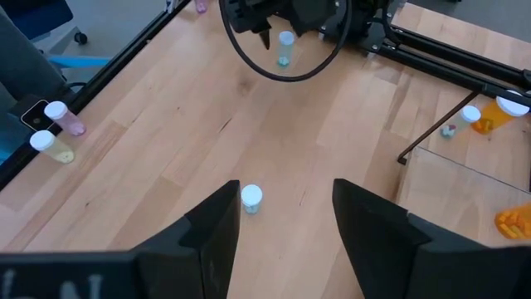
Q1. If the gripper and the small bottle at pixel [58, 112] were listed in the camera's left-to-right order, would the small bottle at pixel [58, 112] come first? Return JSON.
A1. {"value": "yes"}

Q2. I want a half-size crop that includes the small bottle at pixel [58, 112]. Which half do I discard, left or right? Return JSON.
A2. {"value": "right"}

